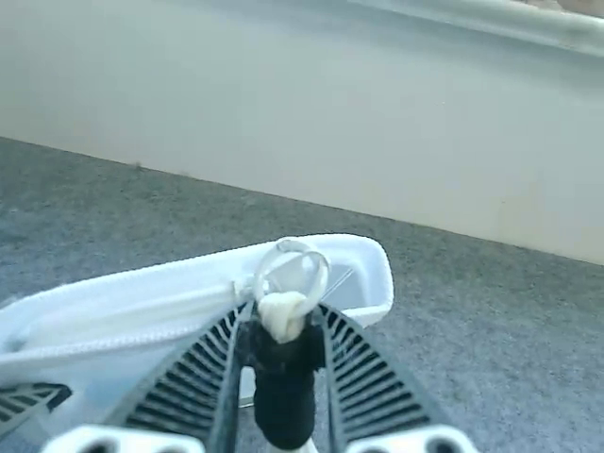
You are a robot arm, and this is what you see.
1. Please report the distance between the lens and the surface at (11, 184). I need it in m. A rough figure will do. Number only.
0.49
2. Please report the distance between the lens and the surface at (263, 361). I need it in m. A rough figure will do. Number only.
0.12
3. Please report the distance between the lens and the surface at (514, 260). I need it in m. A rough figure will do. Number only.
0.52
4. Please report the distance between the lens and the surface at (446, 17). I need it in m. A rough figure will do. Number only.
0.42
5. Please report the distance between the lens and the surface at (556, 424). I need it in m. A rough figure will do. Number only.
0.34
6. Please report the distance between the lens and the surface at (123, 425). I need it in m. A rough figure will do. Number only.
0.08
